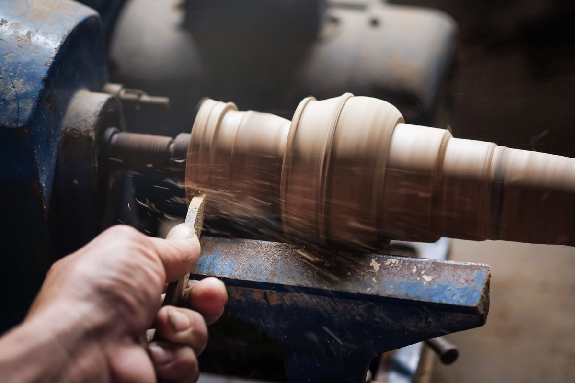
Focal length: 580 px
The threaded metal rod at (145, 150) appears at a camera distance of 52.5 cm.
